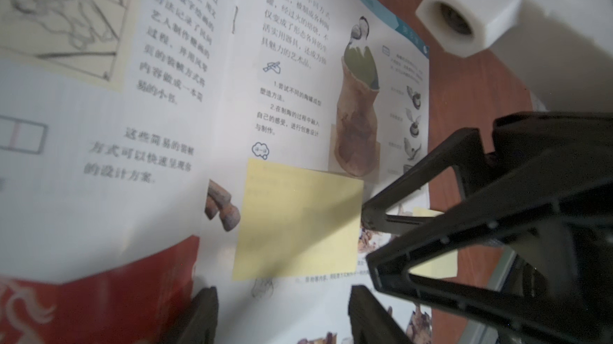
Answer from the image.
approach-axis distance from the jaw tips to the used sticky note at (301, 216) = 0.034 m
